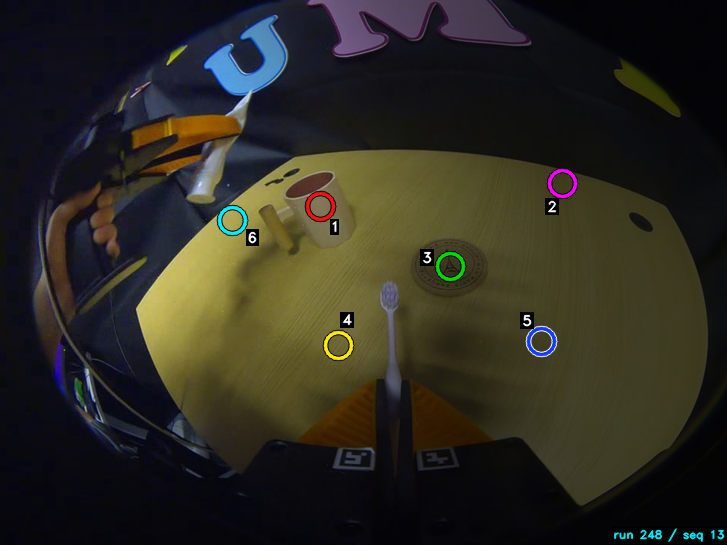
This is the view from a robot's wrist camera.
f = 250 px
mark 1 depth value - 12.3 inches
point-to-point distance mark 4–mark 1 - 7.9 inches
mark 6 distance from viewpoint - 20.9 inches
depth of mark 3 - 10.9 inches
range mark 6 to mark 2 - 29.0 inches
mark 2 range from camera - 12.6 inches
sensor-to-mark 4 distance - 10.0 inches
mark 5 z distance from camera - 7.3 inches
